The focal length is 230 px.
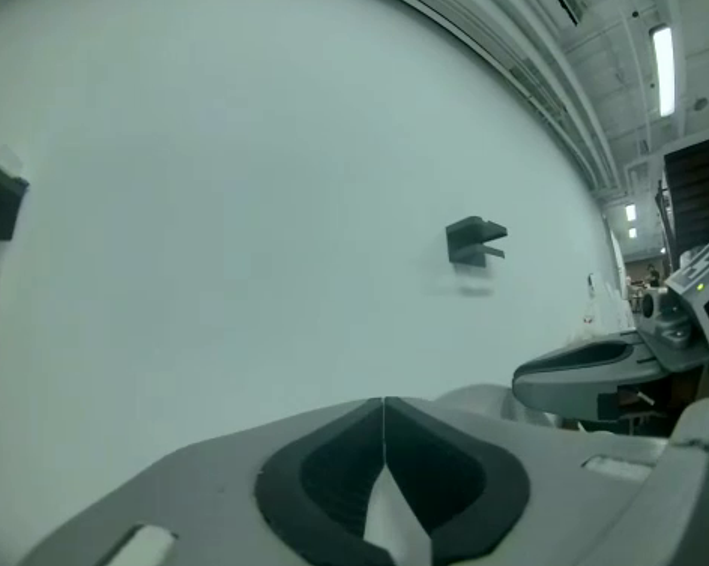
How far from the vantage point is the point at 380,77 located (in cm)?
56.8

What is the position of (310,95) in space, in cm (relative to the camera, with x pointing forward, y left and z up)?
(44.8, 11.5, 44.9)

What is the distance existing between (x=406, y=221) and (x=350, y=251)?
16.9 centimetres

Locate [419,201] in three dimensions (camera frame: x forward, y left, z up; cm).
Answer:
(53.9, -16.4, 20.7)

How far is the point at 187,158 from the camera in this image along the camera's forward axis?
325mm

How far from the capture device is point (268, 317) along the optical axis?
0.355 meters

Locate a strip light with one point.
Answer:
[663, 48]

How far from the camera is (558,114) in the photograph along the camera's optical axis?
134.4 cm

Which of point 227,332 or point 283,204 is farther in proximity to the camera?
point 283,204

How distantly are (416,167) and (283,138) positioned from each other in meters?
0.349

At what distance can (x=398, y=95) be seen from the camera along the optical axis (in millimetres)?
586

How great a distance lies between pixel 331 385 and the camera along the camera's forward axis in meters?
0.380

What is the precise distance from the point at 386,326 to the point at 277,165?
379 mm

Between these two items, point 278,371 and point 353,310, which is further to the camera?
point 353,310

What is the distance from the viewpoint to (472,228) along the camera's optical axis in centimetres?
50.5

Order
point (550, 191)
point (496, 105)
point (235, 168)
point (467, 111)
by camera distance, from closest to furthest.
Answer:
point (235, 168)
point (467, 111)
point (496, 105)
point (550, 191)

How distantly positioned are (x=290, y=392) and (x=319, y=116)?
571 mm

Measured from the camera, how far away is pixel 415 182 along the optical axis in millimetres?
544
